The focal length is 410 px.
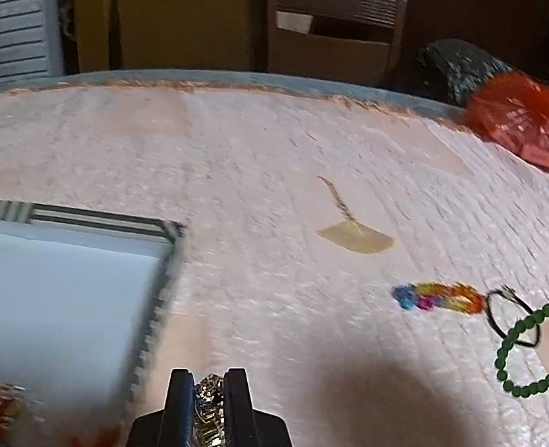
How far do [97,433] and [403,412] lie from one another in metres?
0.191

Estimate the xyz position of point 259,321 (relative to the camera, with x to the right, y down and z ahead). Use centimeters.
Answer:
(-1.0, 6.7, 27.5)

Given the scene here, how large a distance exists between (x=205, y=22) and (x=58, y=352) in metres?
0.928

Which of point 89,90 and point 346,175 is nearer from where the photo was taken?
point 346,175

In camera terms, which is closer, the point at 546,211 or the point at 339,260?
the point at 339,260

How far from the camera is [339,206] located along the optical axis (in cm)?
39.8

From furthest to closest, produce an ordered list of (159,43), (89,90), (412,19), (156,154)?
(412,19) → (159,43) → (89,90) → (156,154)

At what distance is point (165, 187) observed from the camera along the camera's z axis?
37.6cm

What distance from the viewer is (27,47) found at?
2.955ft

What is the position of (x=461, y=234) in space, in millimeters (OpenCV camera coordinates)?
(202, 7, 405)

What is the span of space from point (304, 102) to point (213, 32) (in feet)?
1.685

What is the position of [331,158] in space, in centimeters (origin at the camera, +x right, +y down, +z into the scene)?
(6.7, -7.6, 46.8)

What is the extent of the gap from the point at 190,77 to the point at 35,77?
654 mm

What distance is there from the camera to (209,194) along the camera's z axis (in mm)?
378

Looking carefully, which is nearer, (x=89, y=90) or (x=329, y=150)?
(x=329, y=150)

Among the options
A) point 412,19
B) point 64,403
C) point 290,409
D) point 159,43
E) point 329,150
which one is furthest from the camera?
point 412,19

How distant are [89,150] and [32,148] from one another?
73 millimetres

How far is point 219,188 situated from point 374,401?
241mm

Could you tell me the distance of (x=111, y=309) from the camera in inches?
10.03

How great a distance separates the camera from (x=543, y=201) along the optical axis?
1.705 ft

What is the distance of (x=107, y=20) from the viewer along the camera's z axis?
92.0cm

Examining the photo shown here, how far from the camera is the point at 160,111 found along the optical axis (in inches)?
19.67

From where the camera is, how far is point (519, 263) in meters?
0.389
